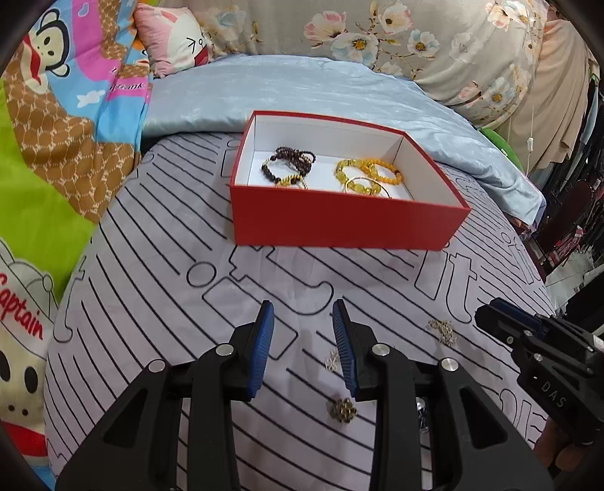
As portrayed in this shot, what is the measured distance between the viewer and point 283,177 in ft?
0.913

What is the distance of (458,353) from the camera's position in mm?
162

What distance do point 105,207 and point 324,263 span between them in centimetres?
33.5

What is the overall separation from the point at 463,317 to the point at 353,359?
0.611ft

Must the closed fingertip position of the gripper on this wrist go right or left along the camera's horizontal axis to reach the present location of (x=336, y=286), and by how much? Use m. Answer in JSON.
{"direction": "right", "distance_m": 0.029}

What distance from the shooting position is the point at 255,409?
124mm

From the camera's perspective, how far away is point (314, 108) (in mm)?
380

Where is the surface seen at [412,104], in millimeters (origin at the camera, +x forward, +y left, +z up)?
(651, -394, 504)

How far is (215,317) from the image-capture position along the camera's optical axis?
0.526ft

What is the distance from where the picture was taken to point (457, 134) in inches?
20.79

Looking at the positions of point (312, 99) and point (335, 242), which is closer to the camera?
point (335, 242)

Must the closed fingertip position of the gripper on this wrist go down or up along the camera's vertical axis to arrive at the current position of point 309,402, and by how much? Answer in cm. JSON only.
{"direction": "down", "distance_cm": 7.2}

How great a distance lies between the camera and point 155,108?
12.81 inches

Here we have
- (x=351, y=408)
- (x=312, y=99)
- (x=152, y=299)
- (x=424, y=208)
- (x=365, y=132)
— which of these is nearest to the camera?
(x=351, y=408)

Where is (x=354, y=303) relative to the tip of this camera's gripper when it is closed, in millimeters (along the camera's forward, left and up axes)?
(54, -44, -14)

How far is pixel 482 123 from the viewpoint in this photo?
0.855m

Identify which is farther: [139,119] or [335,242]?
[139,119]

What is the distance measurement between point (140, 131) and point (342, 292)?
400mm

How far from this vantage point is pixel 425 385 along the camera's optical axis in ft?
0.203

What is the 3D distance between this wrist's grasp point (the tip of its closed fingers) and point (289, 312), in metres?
0.046

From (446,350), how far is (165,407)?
212 millimetres

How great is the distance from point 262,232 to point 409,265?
0.148m

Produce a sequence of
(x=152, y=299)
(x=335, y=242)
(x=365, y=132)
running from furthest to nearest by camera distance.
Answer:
(x=365, y=132), (x=335, y=242), (x=152, y=299)

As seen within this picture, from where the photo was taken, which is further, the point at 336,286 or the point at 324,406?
the point at 336,286

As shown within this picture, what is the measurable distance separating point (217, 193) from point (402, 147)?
0.276 m

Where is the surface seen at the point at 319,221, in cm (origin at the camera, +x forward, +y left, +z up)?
(18.8, -1.4, 2.0)

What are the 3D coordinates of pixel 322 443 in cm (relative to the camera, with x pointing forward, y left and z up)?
(11.3, -1.3, -13.3)
